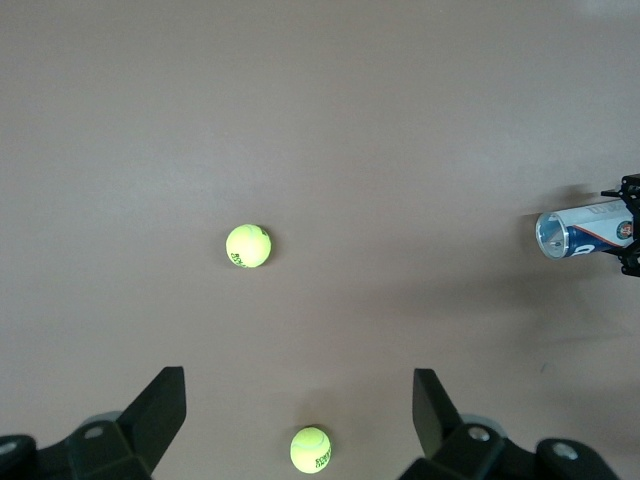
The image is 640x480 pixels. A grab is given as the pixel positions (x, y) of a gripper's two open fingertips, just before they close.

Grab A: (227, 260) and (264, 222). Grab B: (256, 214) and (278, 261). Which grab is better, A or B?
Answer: A

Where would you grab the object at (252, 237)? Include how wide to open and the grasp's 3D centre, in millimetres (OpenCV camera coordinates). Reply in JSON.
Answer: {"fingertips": [[235, 221], [264, 268]], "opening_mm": 87, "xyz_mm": [-115, 2, 611]}

